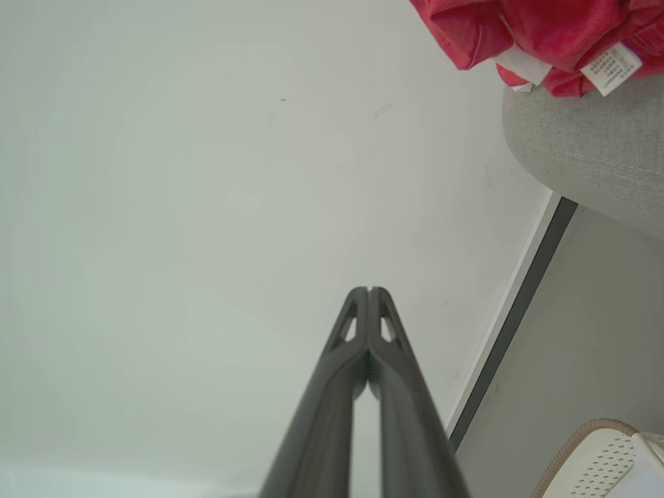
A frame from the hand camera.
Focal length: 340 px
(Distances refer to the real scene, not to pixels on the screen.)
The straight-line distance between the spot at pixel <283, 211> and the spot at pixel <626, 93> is 54.6 cm.
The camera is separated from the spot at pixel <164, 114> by 60.9 cm.
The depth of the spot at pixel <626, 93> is 18.2 cm.
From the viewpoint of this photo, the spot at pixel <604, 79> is 16.6 cm away.
